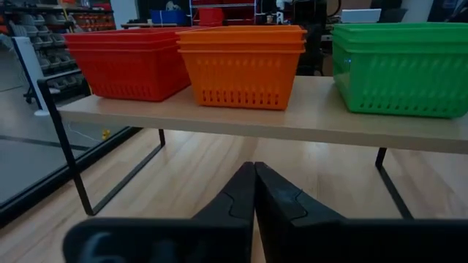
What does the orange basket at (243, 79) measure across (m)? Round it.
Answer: 0.05 meters wide.
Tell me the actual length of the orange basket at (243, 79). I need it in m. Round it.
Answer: around 0.10 meters
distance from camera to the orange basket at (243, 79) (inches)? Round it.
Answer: That's 9 inches.
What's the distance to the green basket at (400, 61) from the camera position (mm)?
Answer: About 190 millimeters from the camera.
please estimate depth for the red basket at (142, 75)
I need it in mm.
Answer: Maybe 245 millimeters.
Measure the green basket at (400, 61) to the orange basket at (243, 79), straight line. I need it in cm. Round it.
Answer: About 13 centimeters, straight-line.
